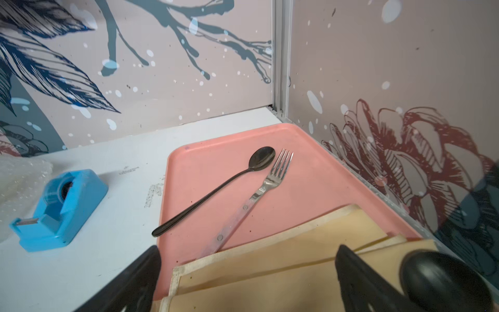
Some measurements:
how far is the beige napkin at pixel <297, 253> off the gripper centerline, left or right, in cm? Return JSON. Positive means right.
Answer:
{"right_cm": 5.0}
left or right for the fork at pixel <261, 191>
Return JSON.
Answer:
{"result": "right"}
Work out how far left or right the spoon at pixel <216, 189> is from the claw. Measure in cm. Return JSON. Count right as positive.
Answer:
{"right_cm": -4.9}
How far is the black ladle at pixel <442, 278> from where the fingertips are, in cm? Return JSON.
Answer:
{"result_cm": 17.4}
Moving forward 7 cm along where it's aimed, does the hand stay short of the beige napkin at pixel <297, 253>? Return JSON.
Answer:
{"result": false}
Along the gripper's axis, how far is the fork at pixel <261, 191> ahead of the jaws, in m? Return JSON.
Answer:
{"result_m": 0.141}
